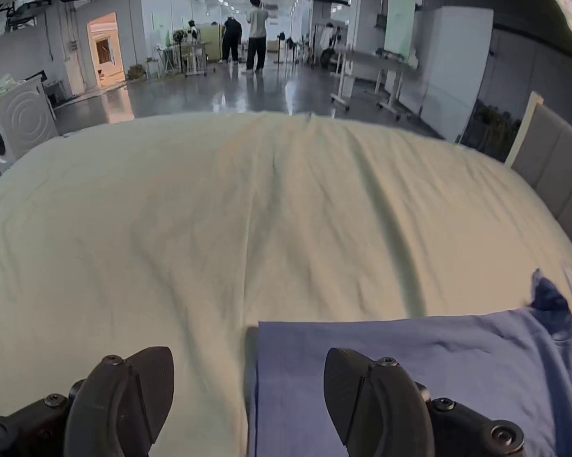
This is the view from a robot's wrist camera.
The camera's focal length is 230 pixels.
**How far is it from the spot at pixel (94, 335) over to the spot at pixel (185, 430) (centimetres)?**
11.2 centimeters

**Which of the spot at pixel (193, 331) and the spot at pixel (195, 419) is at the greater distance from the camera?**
the spot at pixel (193, 331)

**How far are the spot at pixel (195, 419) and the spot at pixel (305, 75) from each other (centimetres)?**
526.4 centimeters

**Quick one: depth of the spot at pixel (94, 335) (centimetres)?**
13.3 centimeters

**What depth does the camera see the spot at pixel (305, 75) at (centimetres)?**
416.2 centimeters

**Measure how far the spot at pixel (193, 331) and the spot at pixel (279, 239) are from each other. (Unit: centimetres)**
12.3 centimeters

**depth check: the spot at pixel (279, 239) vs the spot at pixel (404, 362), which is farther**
the spot at pixel (279, 239)

